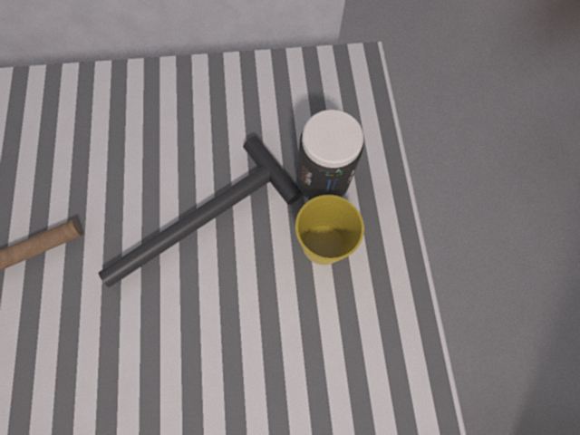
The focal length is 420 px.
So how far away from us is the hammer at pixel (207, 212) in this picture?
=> 564 mm
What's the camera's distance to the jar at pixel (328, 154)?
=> 479 mm
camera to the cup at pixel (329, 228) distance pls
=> 582 mm
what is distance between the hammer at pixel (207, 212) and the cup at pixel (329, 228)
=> 169 mm
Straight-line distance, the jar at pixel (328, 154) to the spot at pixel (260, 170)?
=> 137 mm
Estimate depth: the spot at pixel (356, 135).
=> 488 mm
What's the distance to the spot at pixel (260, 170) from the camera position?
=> 585 mm
